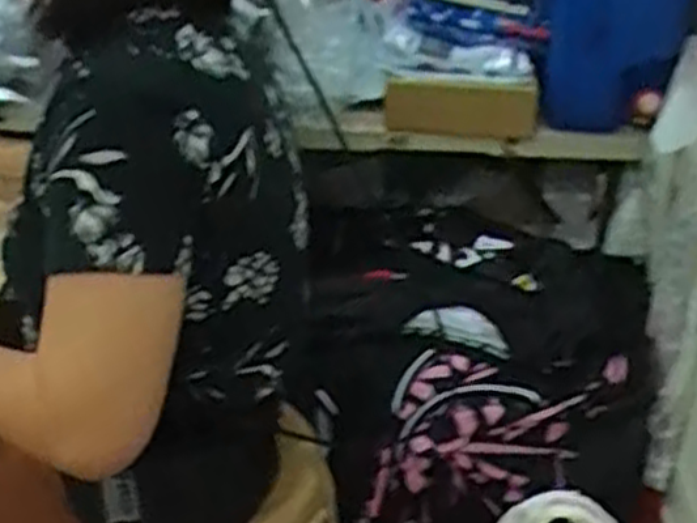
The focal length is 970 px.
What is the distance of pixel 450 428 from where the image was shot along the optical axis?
4.039ft

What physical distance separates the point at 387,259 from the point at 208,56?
639 millimetres

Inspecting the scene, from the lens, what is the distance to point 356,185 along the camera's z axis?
153.0cm

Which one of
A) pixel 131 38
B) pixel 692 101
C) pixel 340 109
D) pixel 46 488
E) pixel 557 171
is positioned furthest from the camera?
pixel 557 171

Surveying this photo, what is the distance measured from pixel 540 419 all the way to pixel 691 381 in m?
0.19

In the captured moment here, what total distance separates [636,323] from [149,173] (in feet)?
2.48

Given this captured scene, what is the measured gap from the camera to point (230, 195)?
772mm

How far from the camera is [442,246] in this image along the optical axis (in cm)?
136.0

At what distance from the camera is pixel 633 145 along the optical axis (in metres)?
1.32

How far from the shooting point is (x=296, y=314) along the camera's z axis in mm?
909

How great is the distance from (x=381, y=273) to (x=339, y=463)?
271 millimetres

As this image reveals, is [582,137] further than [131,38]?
Yes

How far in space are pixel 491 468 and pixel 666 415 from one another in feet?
0.77

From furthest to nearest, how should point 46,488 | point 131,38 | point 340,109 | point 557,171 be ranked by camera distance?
point 557,171 > point 340,109 > point 46,488 > point 131,38

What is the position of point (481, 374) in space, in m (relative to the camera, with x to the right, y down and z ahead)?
(0.172, 0.146, 1.252)

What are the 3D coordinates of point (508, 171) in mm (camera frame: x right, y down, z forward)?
(281, -158, 1713)

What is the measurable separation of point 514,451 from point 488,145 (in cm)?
40.4

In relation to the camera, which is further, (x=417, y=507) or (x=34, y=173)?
(x=417, y=507)

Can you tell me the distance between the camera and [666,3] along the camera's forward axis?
122.1cm

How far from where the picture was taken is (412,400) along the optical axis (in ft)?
4.07

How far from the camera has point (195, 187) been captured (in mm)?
731

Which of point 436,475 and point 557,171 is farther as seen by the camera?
point 557,171

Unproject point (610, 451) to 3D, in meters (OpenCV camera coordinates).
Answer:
(0.344, 0.250, 1.281)
